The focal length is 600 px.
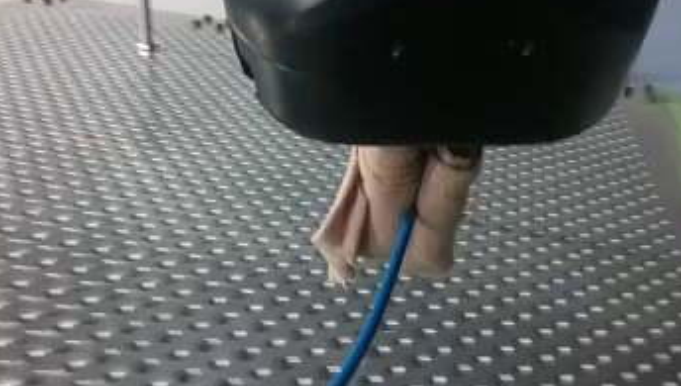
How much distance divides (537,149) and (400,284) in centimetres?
24.0

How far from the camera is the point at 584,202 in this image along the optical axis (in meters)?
0.444

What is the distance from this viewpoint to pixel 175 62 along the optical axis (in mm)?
650

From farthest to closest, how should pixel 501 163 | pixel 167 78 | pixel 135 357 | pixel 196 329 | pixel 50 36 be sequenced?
pixel 50 36
pixel 167 78
pixel 501 163
pixel 196 329
pixel 135 357

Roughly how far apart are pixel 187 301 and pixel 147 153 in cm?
18.1

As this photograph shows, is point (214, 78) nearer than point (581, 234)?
No

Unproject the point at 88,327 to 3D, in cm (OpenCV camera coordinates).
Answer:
(-12.1, 6.5, 29.6)

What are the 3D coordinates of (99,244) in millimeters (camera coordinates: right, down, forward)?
(-138, 30, 356)

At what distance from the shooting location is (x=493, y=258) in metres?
0.370

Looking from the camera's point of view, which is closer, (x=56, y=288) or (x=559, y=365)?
(x=559, y=365)

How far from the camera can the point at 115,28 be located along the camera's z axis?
734 mm

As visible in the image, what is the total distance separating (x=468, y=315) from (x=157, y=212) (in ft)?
0.678

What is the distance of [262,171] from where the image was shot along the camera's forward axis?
1.478 feet

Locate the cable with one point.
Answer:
(379, 301)

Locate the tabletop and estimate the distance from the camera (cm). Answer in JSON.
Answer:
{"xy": [96, 191], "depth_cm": 41.0}

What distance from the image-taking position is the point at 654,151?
1.760ft

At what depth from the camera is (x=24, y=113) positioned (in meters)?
0.507

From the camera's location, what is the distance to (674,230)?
1.361 feet

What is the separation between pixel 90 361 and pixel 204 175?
0.599 feet
